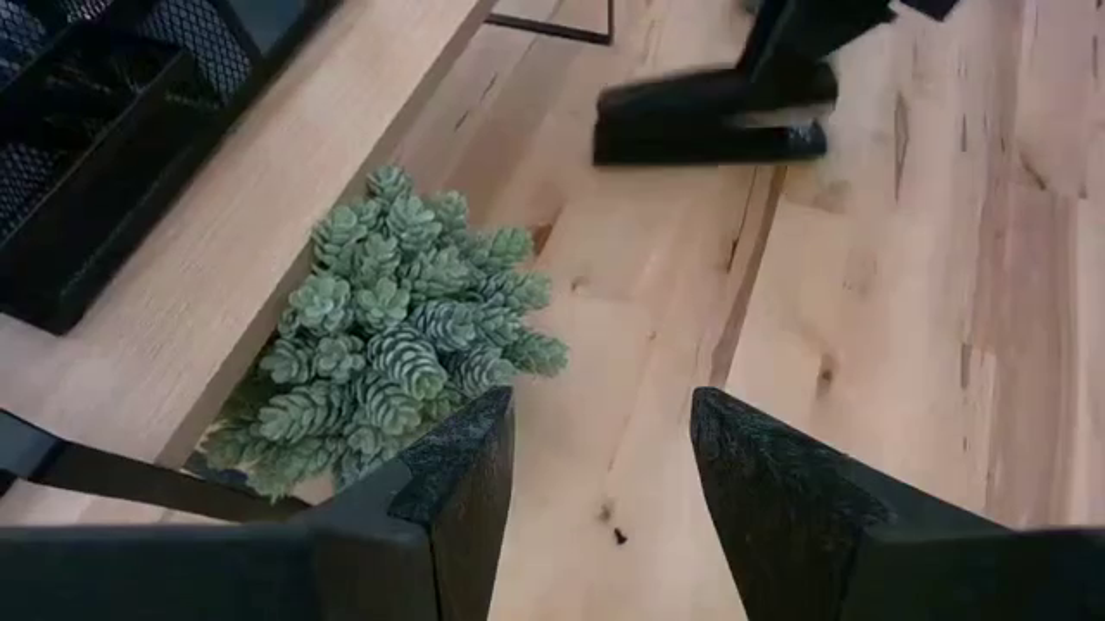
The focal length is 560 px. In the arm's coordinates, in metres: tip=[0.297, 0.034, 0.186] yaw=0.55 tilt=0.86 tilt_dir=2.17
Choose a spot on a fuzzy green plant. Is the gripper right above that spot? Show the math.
Fuzzy green plant: pixel (404, 335)
Going straight down, the gripper lands at: (601, 541)
Offset right in the image ≈ -0.067 m
Offset up in the image ≈ 0.052 m
Image right, in the arm's axes = (cos(yaw), sin(yaw)) = (cos(0.55), sin(0.55)) = (0.853, 0.523)
Image up, in the arm's axes = (-sin(yaw), cos(yaw)) = (-0.523, 0.853)
Move = offset right × image right + offset up × image up = -0.067 × (0.853, 0.523) + 0.052 × (-0.523, 0.853) = (-0.084, 0.009) m
New position = tip + move = (0.297, 0.034) + (-0.084, 0.009) = (0.213, 0.043) m
Distance to move = √((-0.084)² + 0.009²) = 0.084 m
Lined up (within 0.02 m)? 0.084 ≥ 0.02, so no
